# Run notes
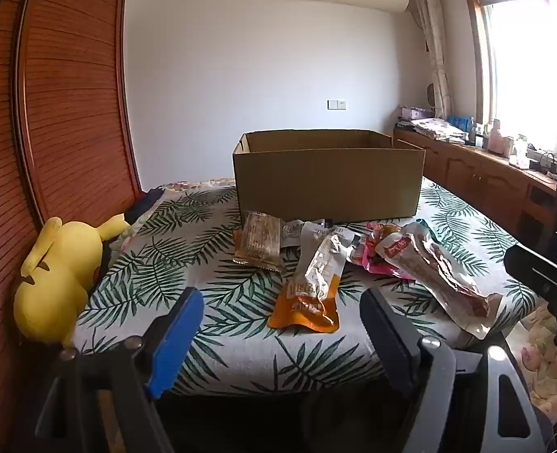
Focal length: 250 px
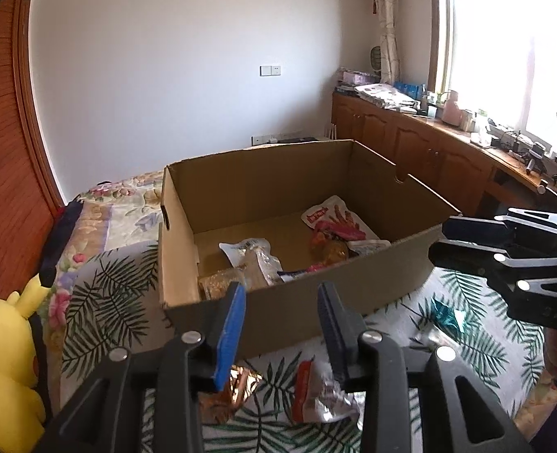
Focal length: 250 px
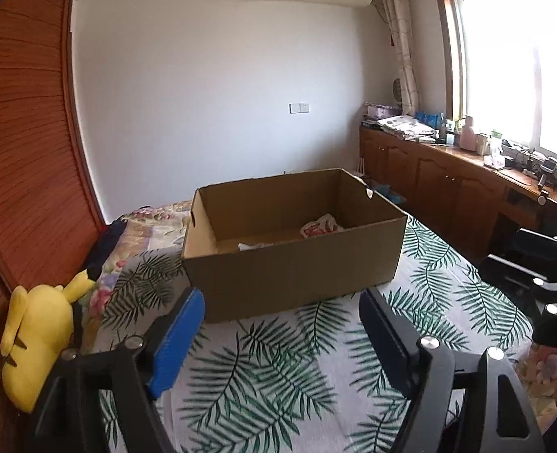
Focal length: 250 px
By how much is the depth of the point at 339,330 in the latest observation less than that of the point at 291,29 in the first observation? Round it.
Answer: 135 cm
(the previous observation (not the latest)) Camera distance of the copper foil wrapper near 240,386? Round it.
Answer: 19 cm
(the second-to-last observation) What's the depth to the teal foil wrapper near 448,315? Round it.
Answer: 24 cm
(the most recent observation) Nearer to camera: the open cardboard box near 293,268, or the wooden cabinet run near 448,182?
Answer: the open cardboard box
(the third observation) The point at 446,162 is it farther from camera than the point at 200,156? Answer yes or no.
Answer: no
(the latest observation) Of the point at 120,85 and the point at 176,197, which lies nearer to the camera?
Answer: the point at 120,85
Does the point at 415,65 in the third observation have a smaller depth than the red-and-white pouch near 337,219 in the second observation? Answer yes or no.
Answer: no
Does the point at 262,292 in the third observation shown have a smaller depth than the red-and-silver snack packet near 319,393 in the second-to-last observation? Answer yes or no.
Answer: no
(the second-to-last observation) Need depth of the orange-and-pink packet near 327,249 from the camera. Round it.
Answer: 34 cm
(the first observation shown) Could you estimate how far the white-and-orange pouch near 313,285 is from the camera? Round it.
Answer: 24 cm
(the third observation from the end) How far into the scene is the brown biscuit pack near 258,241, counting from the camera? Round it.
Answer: 30 cm
